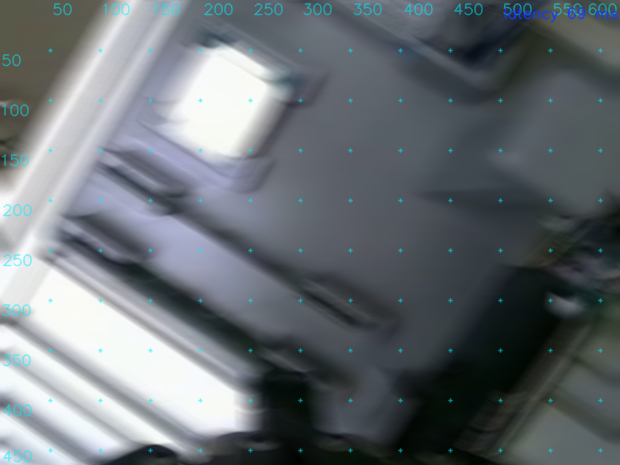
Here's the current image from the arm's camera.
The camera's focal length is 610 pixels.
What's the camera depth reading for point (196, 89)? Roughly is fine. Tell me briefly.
Point (196, 89) has a depth from the camera of 27 cm.

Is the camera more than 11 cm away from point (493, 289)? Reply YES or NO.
YES

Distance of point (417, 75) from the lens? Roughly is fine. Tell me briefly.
Point (417, 75) is at a depth of 28 cm.

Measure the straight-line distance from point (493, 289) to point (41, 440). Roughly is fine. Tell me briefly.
distance from point (493, 289) to point (41, 440) is roughly 23 cm

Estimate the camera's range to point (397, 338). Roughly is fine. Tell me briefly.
The depth of point (397, 338) is 29 cm.

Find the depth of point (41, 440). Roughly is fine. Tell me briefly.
The range from the camera to point (41, 440) is 30 cm.

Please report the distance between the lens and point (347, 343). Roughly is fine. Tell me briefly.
Seen from the camera, point (347, 343) lies at a depth of 29 cm.

